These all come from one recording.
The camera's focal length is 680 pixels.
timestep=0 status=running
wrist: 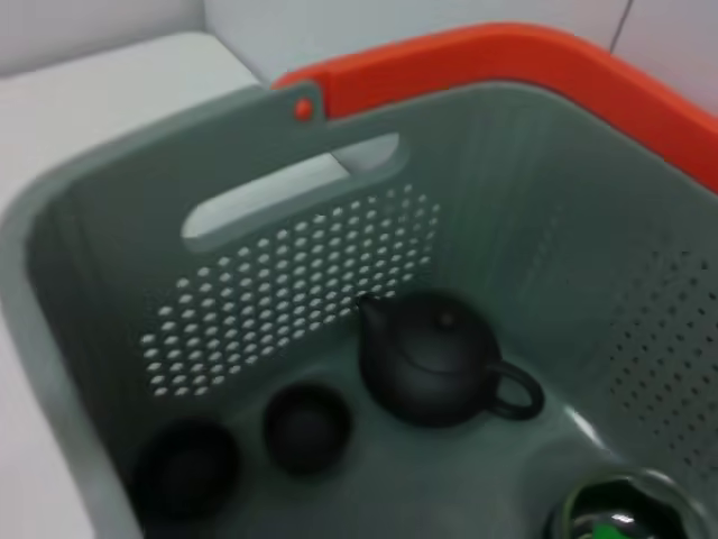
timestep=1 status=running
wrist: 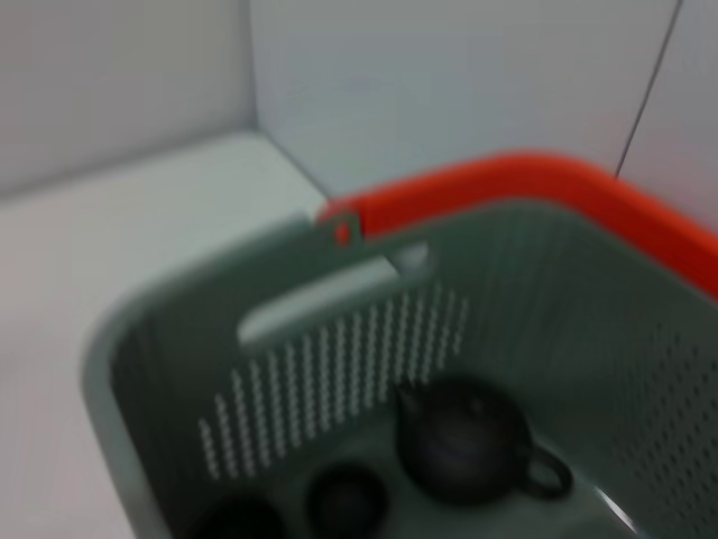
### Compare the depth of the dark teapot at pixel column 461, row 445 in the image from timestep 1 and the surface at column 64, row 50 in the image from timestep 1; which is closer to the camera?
The dark teapot at pixel column 461, row 445 in the image from timestep 1.

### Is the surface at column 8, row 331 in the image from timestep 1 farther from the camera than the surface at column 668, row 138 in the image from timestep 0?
Yes.

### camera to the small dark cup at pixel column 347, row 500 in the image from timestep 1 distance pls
38.1 cm.

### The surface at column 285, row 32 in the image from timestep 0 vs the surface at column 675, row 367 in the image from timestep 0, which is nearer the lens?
The surface at column 675, row 367 in the image from timestep 0.

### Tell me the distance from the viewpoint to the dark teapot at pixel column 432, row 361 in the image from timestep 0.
35.4 cm.

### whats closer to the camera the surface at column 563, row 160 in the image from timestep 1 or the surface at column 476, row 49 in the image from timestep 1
The surface at column 563, row 160 in the image from timestep 1.

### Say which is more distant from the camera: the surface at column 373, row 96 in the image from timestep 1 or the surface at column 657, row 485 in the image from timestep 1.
The surface at column 373, row 96 in the image from timestep 1.

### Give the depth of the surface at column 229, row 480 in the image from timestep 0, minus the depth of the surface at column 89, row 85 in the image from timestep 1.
-22.3 cm.

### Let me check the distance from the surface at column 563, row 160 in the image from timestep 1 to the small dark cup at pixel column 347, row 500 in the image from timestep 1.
21.6 cm.

